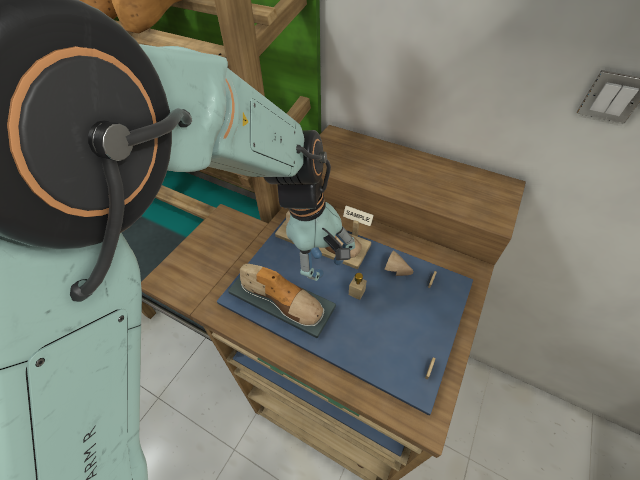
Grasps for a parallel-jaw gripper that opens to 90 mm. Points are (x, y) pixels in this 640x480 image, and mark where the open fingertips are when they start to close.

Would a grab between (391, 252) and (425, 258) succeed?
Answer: No

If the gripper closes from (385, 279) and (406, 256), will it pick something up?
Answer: Yes

